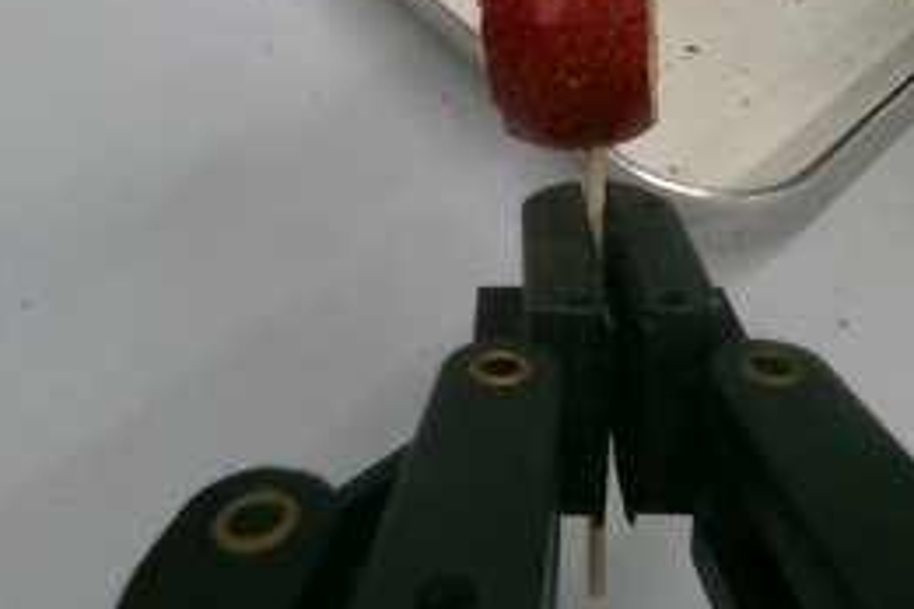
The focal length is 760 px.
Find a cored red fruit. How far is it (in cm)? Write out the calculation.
Location: (569, 26)
Opposite edges: (481, 26), (653, 26)
Apparent size = 653 - 481 = 172 px
Actual size ≈ 1.8 cm
Depth = focal length · actual size / apparent size = 760 · 1.8 / 172 = 8.0 cm
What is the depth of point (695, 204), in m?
0.15
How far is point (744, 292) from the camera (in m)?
0.16
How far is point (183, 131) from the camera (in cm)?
16.7
